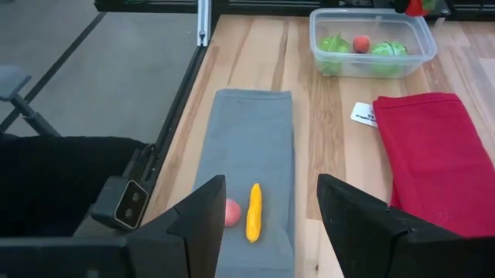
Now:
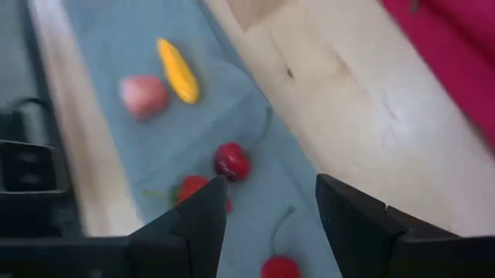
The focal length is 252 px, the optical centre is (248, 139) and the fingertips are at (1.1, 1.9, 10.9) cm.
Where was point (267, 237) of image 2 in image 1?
out of view
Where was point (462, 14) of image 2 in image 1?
out of view
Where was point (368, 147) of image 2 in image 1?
out of view
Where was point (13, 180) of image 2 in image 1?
[121, 210]
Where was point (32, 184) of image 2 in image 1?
[126, 217]
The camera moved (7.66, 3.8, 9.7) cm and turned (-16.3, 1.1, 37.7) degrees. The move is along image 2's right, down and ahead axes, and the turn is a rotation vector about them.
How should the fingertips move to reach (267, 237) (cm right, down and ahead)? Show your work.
Match in image 1: out of view, so can't triangulate
Depth by eye ~ 14.7 cm
Right of the camera = (x - centre x) * depth / focal length = (267 - 248) * 14.7 / 252 = 1.1 cm
Down from the camera = (y - centre y) * depth / focal length = (237 - 139) * 14.7 / 252 = 5.7 cm
From the fingertips = (right, down, depth) - fingertips = (1.1, 5.7, 14.7) - (1.1, 1.9, 10.9) = (0.0, 3.8, 3.8) cm
Between the fingers? no
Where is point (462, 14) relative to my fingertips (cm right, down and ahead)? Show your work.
Match in image 1: out of view, so can't triangulate
Depth by eye ~ 14.0 cm
Right of the camera ~ 12.1 cm
Down from the camera ~ -7.1 cm
From the fingertips = (right, down, depth) - fingertips = (12.1, -7.1, 14.0) - (1.1, 1.9, 10.9) = (11.0, -9.0, 3.1) cm
Between the fingers? no
